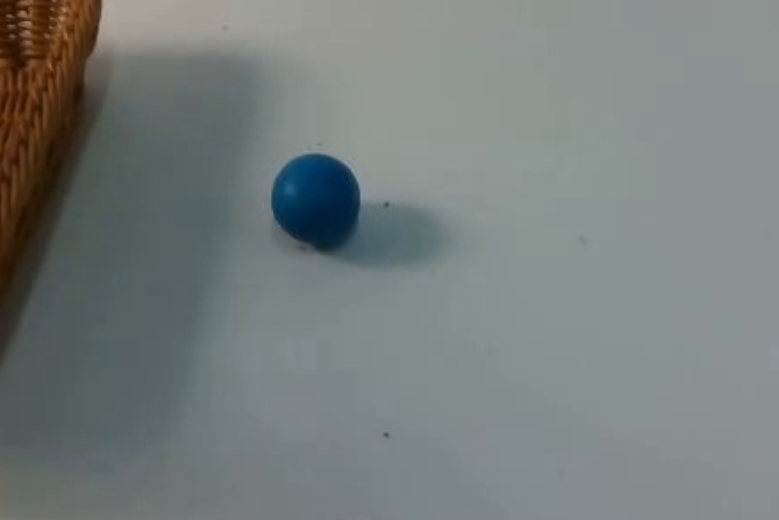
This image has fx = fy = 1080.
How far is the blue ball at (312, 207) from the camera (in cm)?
51.0
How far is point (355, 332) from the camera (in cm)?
49.2
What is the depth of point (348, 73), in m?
0.622
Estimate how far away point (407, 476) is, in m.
0.440
